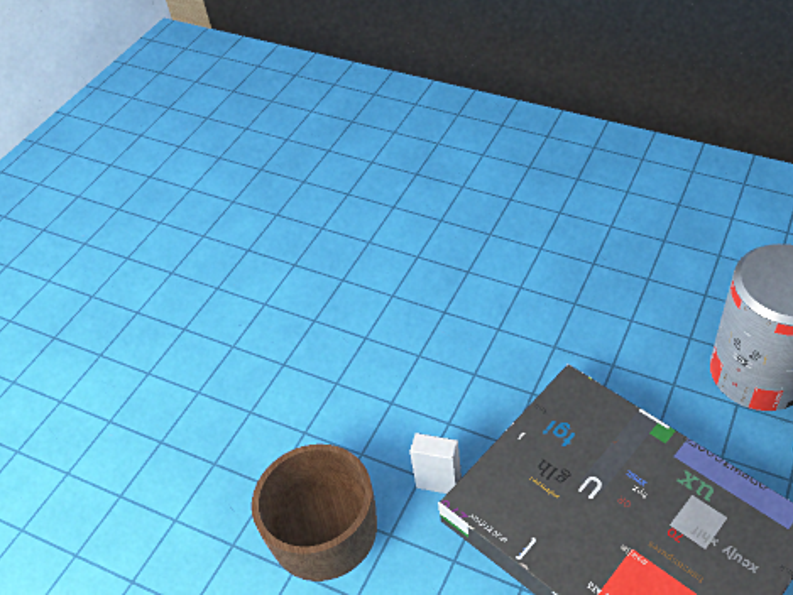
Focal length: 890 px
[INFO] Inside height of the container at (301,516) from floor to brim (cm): 4.7 cm
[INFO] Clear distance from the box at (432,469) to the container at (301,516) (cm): 3.1 cm
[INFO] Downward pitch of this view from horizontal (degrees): 49 deg
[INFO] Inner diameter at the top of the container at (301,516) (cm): 6.9 cm
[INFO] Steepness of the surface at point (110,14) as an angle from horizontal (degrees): 90 deg
